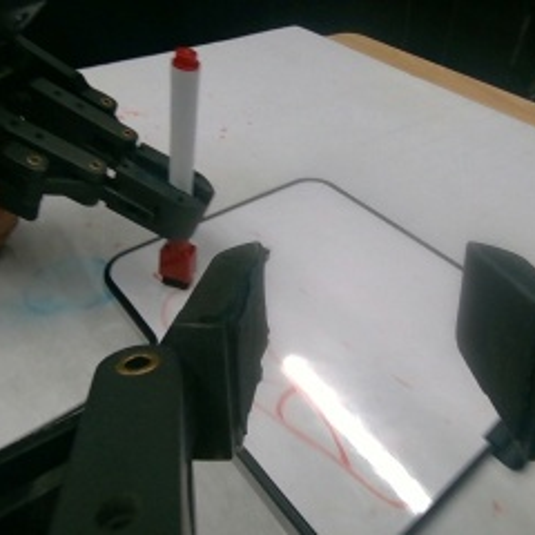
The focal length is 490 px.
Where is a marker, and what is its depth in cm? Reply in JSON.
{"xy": [186, 65], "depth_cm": 17.6}
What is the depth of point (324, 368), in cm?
22.0
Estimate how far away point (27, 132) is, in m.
0.19
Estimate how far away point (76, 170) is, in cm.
19.3
